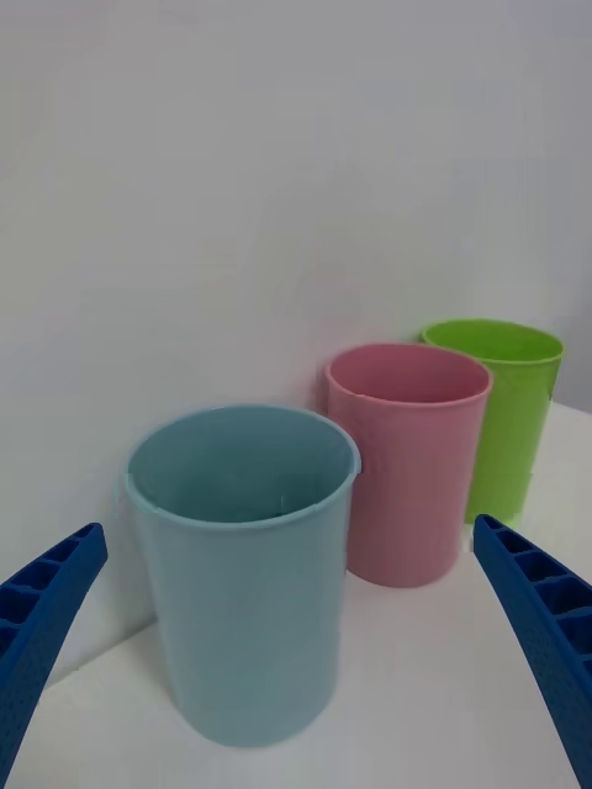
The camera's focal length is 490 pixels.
To fit around the light blue bin near (234, 593), the fingers should spread 14.3cm.
Taking depth into account, the light blue bin near (234, 593) and the pink bin near (406, 469) are 21.8cm apart.
The light blue bin near (234, 593) sits 30.2cm from the camera.
The real-world length of the light blue bin near (234, 593) comes to approximately 26.6cm.
